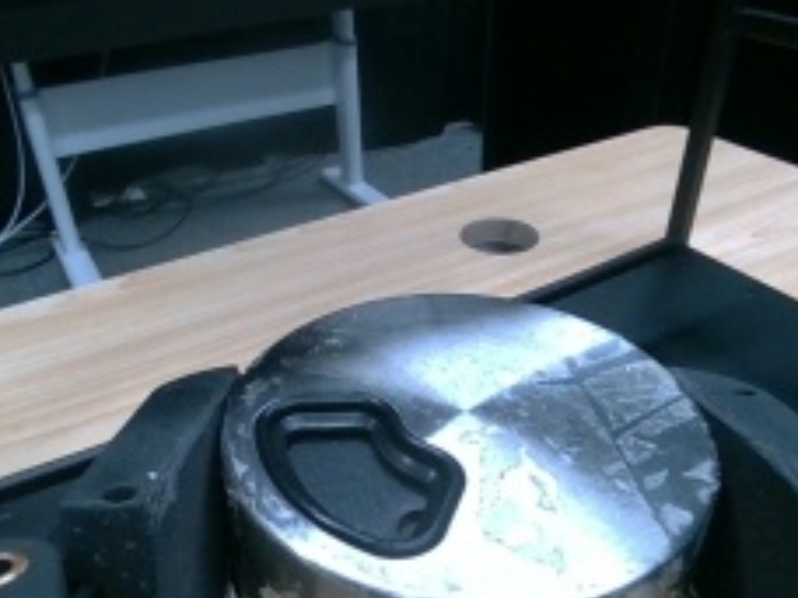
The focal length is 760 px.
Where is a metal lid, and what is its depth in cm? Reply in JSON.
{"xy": [474, 470], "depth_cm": 7.1}
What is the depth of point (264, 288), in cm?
43.9
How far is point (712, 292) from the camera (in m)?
0.40
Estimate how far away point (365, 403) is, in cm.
7.9
